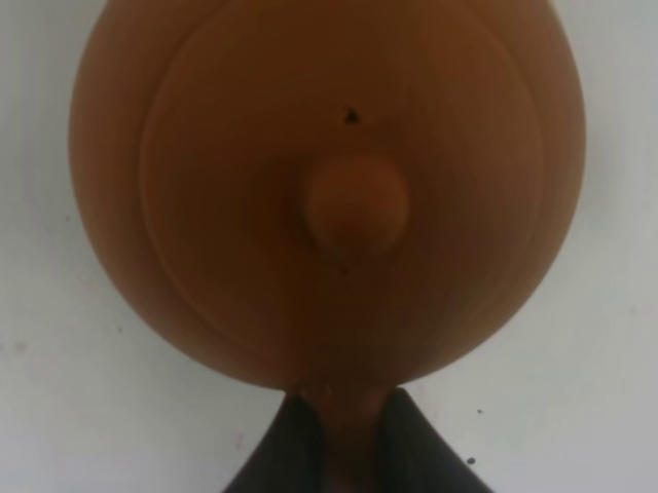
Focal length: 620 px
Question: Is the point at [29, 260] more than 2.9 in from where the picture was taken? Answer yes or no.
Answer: Yes

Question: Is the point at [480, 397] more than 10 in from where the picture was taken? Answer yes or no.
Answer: No

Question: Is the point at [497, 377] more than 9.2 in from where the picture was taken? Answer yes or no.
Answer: No

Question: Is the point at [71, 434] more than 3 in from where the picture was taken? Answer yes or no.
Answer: Yes

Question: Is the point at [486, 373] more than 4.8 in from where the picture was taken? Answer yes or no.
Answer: Yes

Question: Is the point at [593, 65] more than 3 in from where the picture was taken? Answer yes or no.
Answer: Yes

